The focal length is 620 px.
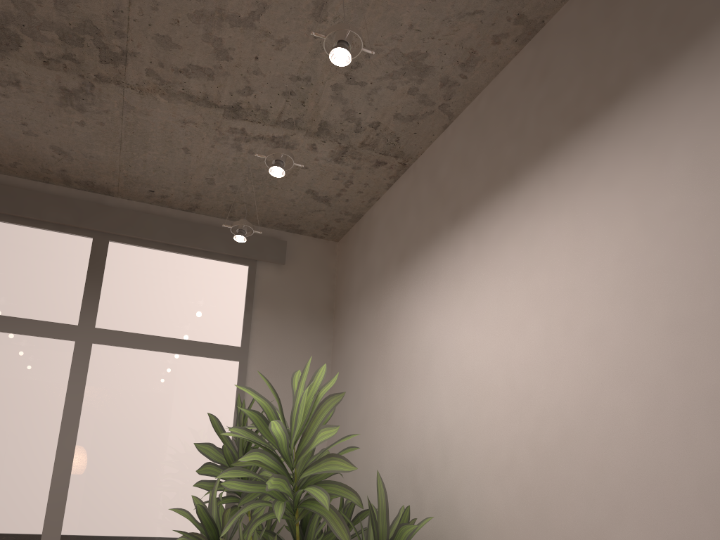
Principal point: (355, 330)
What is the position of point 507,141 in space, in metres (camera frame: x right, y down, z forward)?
(0.65, -0.80, 2.65)

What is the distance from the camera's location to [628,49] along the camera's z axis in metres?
2.03

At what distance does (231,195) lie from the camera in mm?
4036

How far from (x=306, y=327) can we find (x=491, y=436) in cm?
220

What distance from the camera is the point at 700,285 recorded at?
5.40ft

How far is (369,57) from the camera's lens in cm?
273

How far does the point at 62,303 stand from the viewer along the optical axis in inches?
151

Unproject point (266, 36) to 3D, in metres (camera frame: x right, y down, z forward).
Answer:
(-0.38, -1.25, 2.64)

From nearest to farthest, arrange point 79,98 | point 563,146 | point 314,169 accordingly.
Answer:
point 563,146 < point 79,98 < point 314,169

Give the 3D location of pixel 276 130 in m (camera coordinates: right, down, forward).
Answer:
(-0.42, -1.06, 3.30)

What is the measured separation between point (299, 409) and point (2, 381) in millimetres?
2178

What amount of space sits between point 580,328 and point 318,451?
8.34 feet

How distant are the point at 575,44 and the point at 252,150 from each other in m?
1.84

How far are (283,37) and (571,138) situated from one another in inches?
50.4

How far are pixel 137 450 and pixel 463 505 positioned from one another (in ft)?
7.14

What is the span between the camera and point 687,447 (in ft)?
5.30

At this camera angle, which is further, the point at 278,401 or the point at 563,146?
the point at 278,401

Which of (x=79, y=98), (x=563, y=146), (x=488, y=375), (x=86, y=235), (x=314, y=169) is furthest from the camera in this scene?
(x=86, y=235)

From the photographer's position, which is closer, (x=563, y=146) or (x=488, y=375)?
(x=563, y=146)

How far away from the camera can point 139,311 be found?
4009 mm

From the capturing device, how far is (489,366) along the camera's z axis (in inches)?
99.8

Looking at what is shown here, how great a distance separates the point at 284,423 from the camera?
8.42ft

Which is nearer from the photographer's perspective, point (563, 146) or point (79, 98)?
point (563, 146)
